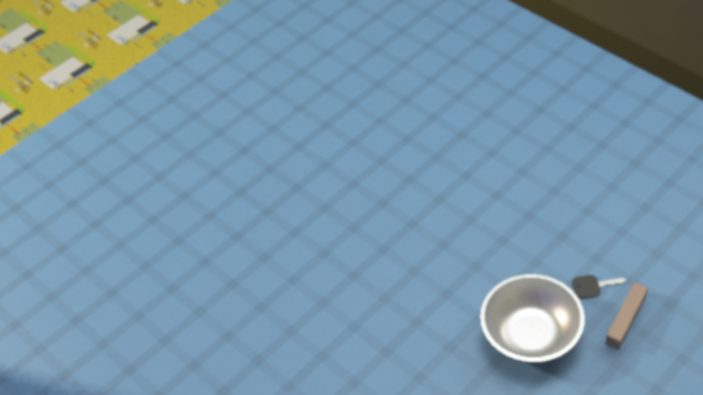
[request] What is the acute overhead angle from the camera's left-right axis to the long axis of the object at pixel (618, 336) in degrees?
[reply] 58
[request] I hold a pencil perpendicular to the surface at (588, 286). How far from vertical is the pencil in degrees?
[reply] 0
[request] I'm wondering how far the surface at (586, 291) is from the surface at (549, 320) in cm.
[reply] 5.4
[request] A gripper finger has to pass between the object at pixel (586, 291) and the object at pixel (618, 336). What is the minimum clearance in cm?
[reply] 1.4
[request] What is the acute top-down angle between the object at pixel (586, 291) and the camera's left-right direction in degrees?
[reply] 6
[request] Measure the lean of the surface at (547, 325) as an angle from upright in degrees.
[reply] 89
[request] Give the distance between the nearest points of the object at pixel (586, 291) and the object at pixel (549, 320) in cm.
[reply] 2.5
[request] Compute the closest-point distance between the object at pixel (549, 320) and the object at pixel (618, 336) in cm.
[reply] 2.6
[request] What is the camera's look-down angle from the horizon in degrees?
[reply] 49
